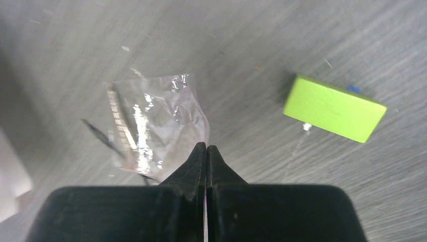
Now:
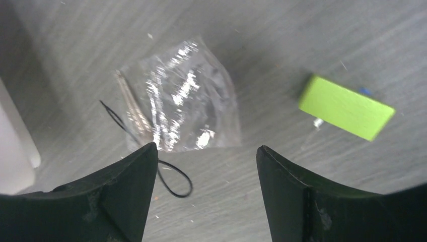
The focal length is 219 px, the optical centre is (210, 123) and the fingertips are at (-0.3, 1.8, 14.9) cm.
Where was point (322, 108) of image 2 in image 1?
[308, 112]
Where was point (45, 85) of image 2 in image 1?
[28, 107]
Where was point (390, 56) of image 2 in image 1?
[376, 49]
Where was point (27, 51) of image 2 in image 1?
[6, 75]
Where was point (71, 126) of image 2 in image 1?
[57, 147]
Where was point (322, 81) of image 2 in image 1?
[304, 83]
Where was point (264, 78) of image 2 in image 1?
[246, 83]
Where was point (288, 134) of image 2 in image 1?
[278, 140]
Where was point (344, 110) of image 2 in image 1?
[332, 111]
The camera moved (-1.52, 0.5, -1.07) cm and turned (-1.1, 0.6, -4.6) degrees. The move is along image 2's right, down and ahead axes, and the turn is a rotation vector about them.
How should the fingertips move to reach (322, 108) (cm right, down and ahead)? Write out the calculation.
Match in image 1: (308, 112)
Lens distortion: small
Without the rotation = (308, 112) rotated by (1.1, -0.6, 4.6) degrees = (306, 116)
Disparity in x = 306 - 322 = -16 px
Pixels from centre = 306 - 210 = 96 px
Depth = (focal length · move right - pixels from centre · move ahead) / disparity = (219 · (-1.52) - 96 · (-1.07)) / (-16) = (-332.88 - (-102.72)) / (-16) = -230.16 / (-16) = 14.4 cm
Right of the camera = (x - centre x) · depth / focal length = (322 - 210) · 14.4 / 219 = 7.4 cm
Down from the camera = (y - centre y) · depth / focal length = (108 - 123) · 14.4 / 219 = -1.0 cm
Offset = (right, down, depth) - fingertips = (7.4, -1.0, 14.4) - (-0.3, 1.8, 14.9) = (7.7, -2.8, -0.5) cm
Between the fingers? no
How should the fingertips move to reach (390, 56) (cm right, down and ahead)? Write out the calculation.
Match in image 1: (376, 49)
Lens distortion: small
Without the rotation = (376, 49) rotated by (1.1, -0.6, 4.6) degrees = (379, 58)
Disparity in x = 379 - 390 = -11 px
Pixels from centre = 379 - 210 = 169 px
Depth = (focal length · move right - pixels from centre · move ahead) / disparity = (219 · (-1.52) - 169 · (-1.07)) / (-11) = (-332.88 - (-180.83)) / (-11) = -152.05 / (-11) = 13.8 cm
Right of the camera ≈ 11.5 cm
Down from the camera ≈ -4.3 cm
Offset = (right, down, depth) - fingertips = (11.5, -4.3, 13.8) - (-0.3, 1.8, 14.9) = (11.8, -6.1, -1.1) cm
Between the fingers? no
